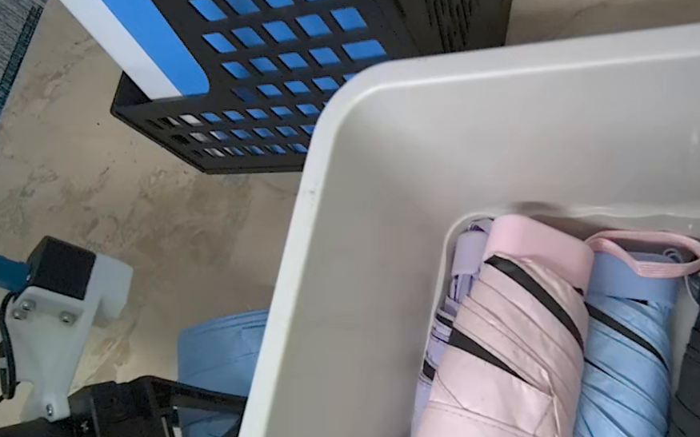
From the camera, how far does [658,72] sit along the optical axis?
17.6 cm

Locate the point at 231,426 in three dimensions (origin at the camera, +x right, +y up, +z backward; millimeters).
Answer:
(-65, -110, -309)

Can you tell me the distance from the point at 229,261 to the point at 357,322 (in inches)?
9.40

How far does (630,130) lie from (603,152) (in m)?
0.018

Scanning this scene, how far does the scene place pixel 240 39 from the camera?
12.26 inches

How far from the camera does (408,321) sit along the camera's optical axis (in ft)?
0.864

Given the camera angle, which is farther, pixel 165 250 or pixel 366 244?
pixel 165 250

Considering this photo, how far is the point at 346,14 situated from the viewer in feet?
0.884

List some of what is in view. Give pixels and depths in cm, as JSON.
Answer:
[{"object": "box", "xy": [687, 50], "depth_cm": 16.7}, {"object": "pink umbrella", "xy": [494, 415], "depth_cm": 20.6}]

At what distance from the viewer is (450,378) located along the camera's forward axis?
0.223 meters

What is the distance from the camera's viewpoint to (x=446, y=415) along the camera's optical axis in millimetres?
214

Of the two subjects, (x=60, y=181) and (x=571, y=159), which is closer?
(x=571, y=159)

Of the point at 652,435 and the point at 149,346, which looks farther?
the point at 149,346

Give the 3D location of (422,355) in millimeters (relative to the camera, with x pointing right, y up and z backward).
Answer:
(38, -67, -273)

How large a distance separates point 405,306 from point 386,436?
0.193 feet

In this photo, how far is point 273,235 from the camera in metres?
0.436

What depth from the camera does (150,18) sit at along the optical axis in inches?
14.41

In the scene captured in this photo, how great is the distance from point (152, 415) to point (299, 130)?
193 mm
